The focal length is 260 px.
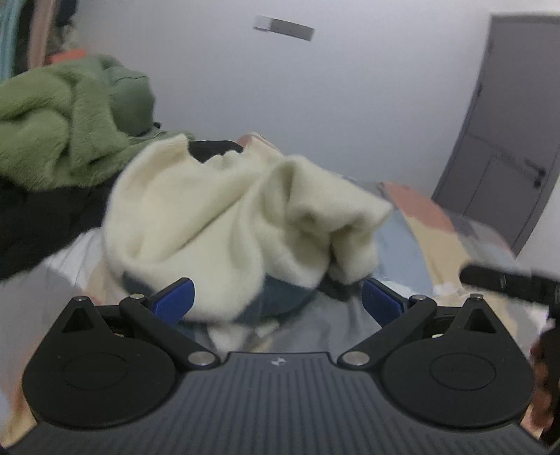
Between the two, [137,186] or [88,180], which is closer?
[137,186]

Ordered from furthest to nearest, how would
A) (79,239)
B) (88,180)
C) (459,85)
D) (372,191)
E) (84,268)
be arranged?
(459,85)
(372,191)
(88,180)
(79,239)
(84,268)

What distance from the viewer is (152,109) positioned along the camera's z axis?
0.56m

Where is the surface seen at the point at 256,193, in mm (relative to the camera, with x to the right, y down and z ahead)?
(-32, -35, 321)

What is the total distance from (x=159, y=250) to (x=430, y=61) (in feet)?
6.58

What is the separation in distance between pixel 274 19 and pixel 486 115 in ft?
5.23

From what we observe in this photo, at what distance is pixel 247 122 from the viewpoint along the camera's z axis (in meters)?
1.62

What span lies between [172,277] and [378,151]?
5.873 ft

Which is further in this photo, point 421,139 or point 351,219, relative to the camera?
point 421,139

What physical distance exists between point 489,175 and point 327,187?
1.69m

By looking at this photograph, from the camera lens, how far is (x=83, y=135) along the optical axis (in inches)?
13.64

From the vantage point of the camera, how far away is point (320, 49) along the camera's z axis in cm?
138.1

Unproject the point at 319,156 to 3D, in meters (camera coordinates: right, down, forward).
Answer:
(0.262, -0.448, 1.755)

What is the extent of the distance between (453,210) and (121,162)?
2.01 m

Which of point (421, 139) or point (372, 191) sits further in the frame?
point (421, 139)

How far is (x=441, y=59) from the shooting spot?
4.434 feet

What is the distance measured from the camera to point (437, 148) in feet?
5.61

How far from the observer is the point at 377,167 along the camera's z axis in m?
1.79

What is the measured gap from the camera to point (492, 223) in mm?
1238

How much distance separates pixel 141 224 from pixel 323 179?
0.21 m

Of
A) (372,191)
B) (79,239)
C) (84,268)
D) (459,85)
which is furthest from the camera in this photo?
(459,85)

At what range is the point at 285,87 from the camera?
1.51 metres

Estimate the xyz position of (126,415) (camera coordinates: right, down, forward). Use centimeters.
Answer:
(-3.2, 4.0, 3.5)
